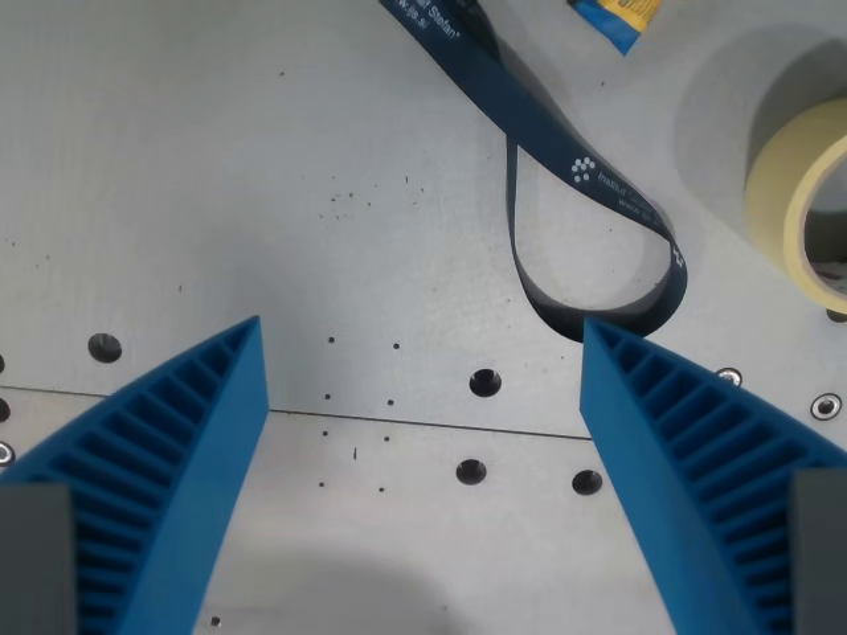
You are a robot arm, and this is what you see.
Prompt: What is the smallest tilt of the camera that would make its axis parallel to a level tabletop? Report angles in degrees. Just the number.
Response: 65

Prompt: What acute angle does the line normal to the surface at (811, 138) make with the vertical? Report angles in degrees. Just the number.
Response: 90

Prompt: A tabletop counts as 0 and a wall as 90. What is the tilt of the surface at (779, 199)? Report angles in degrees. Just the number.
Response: 90

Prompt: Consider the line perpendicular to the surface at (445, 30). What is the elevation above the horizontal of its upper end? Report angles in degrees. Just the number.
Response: 74

